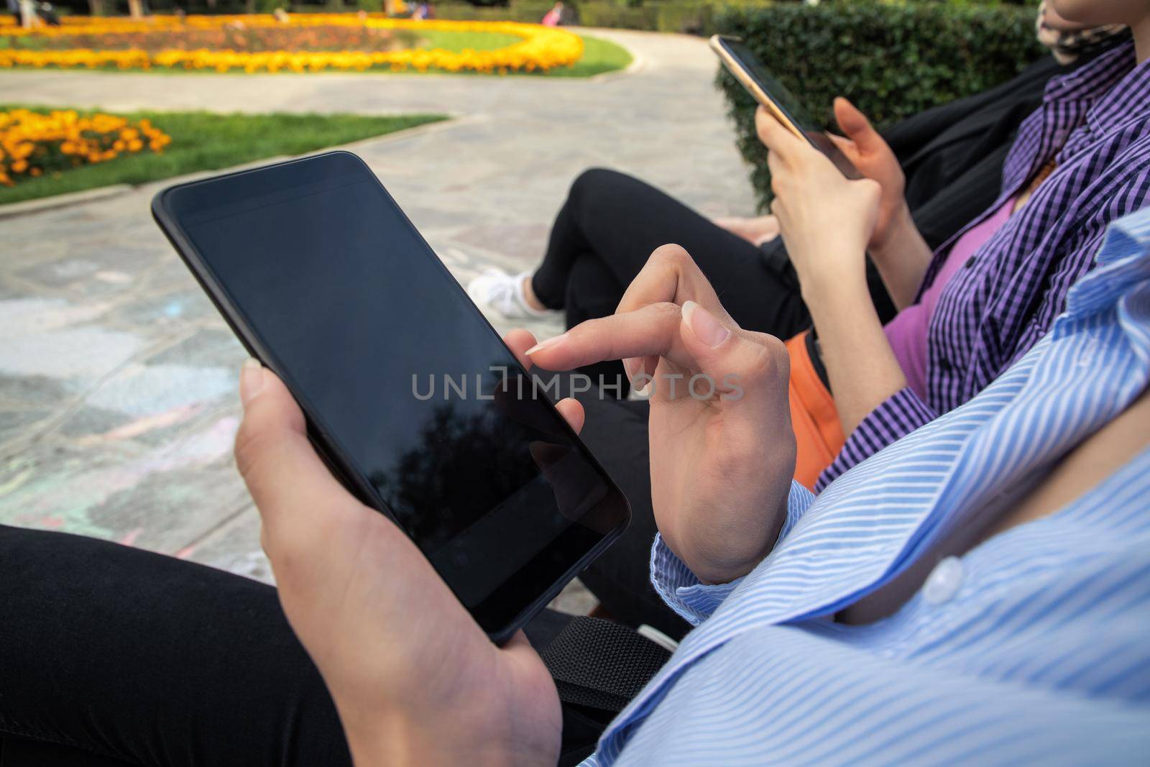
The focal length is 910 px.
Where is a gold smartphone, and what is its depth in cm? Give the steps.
Pixel: (778, 99)
Edge pixels: (713, 36), (860, 177)
Span in the image = √((860 − 713)² + (177 − 36)²) = 204 px
Physical span ≈ 13.2 cm
Distance = focal length × physical span ÷ span in the image = 910 × 13.2 ÷ 204 = 58.9 cm
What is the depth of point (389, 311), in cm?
34.3
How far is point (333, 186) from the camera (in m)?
0.343
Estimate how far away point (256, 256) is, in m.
0.322
